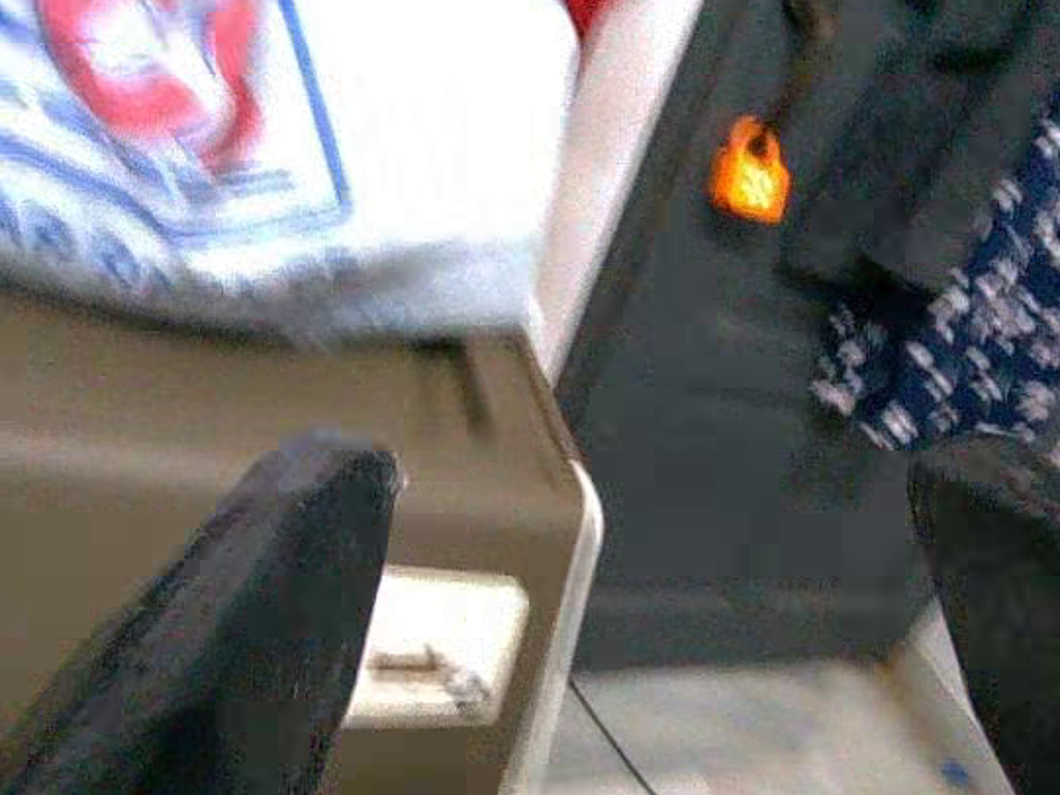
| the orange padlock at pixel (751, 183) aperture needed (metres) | 0.08 |
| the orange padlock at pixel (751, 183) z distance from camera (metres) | 0.77 |
